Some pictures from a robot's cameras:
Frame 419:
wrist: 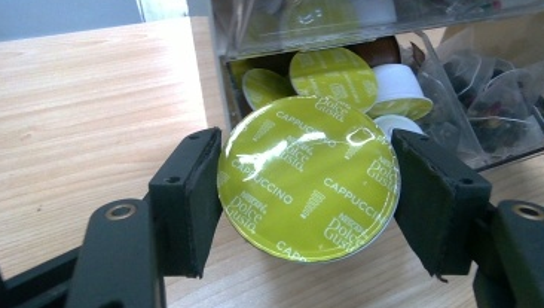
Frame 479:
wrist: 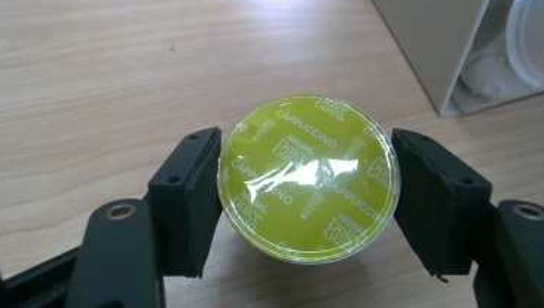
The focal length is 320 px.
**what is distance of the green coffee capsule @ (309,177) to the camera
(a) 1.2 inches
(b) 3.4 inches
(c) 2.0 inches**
b

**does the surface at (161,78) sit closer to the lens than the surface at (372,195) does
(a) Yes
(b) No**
b

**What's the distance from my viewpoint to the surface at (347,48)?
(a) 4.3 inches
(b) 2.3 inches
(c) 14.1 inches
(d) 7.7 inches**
d

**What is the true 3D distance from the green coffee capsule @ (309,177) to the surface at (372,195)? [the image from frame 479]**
0.7 inches

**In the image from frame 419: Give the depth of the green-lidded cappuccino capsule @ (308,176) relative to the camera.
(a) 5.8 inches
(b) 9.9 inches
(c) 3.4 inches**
c

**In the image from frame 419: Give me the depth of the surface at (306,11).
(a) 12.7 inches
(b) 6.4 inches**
b

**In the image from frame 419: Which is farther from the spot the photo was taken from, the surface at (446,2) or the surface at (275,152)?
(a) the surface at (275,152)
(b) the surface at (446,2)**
b

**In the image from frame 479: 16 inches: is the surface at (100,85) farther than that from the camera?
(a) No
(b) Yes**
a

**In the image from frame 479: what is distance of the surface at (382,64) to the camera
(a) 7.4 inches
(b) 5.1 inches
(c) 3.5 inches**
a

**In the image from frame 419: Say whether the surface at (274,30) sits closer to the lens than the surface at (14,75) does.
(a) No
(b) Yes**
b

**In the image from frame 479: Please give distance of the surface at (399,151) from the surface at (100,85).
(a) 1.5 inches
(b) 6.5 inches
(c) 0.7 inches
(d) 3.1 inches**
b

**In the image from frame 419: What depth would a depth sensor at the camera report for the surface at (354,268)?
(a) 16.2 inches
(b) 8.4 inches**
b

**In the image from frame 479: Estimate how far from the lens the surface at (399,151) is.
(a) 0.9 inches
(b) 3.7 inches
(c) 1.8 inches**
b

